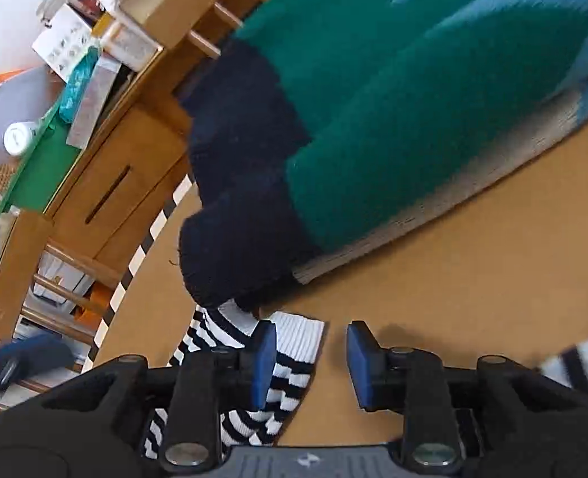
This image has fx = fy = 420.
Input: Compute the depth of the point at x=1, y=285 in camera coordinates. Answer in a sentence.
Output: Relative to the camera, the point at x=1, y=285 sits at a depth of 536 millimetres.
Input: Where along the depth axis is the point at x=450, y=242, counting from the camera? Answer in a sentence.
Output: The distance between the camera and the point at x=450, y=242 comes out to 176 millimetres.
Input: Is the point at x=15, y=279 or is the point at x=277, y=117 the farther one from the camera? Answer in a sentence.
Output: Checking the point at x=15, y=279 against the point at x=277, y=117, the farther from the camera turns out to be the point at x=15, y=279.
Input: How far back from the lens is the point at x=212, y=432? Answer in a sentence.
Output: The distance between the camera and the point at x=212, y=432 comes out to 63 millimetres.
